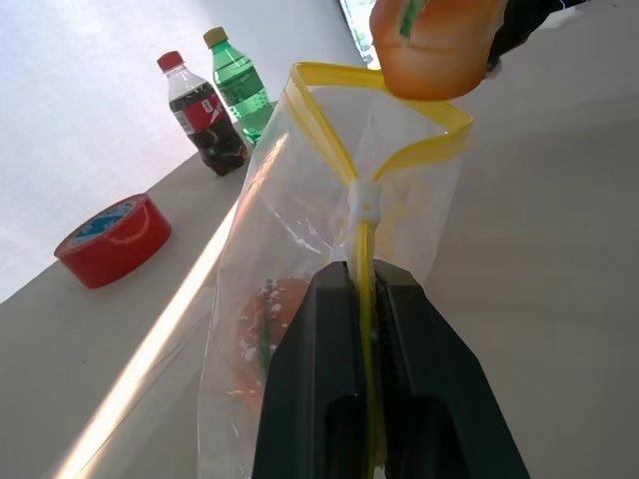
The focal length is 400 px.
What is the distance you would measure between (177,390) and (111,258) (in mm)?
228

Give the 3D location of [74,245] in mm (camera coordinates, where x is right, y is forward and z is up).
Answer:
(-261, 413, -8)

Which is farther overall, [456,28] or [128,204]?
[128,204]

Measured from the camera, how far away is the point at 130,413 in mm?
230

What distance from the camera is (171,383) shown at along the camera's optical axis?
23.6cm

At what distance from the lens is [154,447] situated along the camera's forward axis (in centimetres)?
19.9

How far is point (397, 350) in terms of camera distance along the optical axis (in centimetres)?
6.5

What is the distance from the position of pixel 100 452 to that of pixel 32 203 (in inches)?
27.07

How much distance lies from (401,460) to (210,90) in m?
0.508

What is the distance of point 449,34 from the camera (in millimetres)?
120

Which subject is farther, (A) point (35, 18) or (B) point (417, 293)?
(A) point (35, 18)

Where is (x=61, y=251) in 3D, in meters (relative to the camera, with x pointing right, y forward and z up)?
(-0.273, 0.410, -0.015)

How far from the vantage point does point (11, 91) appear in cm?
67.6

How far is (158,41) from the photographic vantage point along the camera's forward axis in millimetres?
888

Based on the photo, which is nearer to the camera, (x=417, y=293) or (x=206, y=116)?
(x=417, y=293)

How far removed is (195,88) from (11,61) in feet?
1.437

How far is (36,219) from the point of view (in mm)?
731
